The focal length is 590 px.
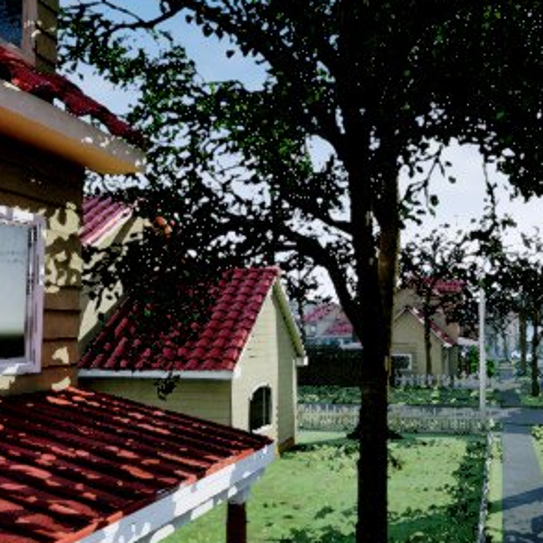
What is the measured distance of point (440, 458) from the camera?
783 inches

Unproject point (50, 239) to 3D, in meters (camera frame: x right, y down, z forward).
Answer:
(-1.96, -0.28, 5.87)

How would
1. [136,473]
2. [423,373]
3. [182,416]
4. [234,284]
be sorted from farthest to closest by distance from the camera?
[423,373] > [234,284] > [182,416] > [136,473]

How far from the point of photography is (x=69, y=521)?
314cm

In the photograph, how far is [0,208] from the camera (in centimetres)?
535

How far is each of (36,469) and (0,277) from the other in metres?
2.15

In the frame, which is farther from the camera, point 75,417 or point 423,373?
point 423,373

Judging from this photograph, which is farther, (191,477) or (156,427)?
(156,427)

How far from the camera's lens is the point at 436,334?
47790 millimetres

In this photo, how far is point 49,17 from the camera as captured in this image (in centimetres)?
595

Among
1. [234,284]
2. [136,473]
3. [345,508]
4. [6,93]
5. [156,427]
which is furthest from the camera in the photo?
[234,284]

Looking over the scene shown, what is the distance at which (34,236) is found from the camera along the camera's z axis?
5.71 meters

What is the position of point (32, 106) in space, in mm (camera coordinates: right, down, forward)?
(-1803, -1278, 5021)

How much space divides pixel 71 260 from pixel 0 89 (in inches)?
72.6

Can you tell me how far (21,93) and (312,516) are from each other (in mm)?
12257

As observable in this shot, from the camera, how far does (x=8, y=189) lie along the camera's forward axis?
543 cm

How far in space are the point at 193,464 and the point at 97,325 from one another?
17107mm

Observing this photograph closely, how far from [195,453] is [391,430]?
2130 cm

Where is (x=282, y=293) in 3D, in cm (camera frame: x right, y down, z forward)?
(57, 83, 2169)

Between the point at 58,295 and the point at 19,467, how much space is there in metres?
2.40

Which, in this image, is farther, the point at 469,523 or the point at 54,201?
the point at 469,523

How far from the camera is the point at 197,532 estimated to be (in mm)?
13447

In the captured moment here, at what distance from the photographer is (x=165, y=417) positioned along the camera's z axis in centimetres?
543
